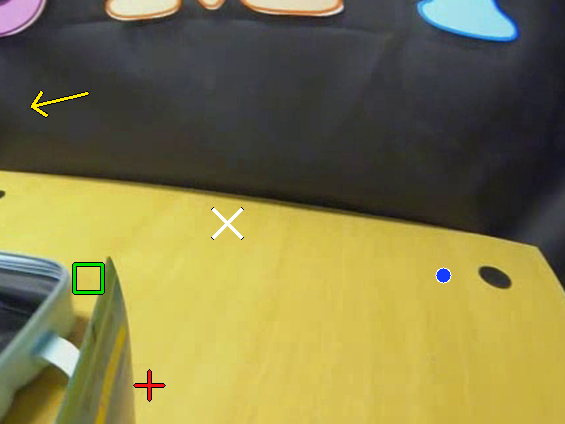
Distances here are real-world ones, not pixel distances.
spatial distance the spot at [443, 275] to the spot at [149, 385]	45.0 cm
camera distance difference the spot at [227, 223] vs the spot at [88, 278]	16.4 cm
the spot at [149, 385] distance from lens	33.0 cm
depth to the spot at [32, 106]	66.1 cm
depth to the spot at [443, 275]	59.4 cm
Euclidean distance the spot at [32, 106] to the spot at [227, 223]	44.2 cm
